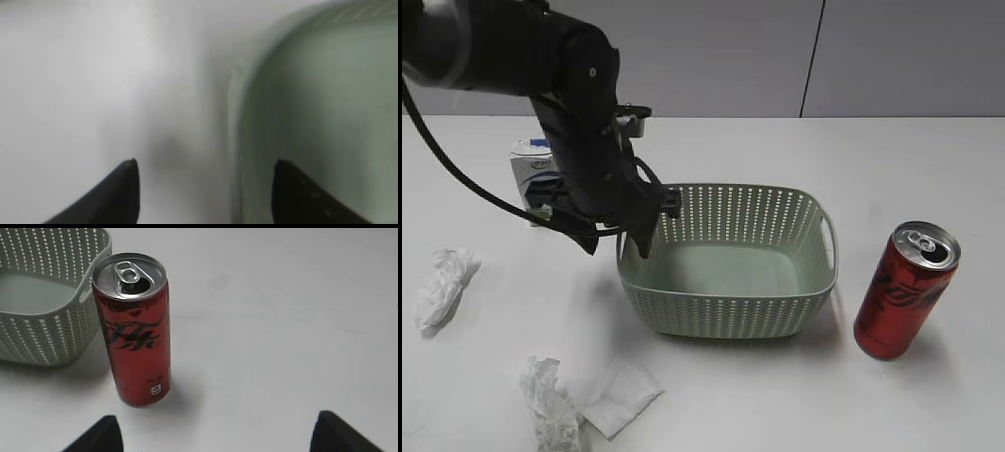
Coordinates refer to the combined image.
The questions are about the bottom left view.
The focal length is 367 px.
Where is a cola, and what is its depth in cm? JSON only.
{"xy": [135, 332], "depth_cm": 27.7}
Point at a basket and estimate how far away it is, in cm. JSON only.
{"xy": [34, 344], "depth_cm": 33.2}
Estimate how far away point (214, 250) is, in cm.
53.3
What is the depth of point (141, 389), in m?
0.336
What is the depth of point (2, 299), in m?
0.427
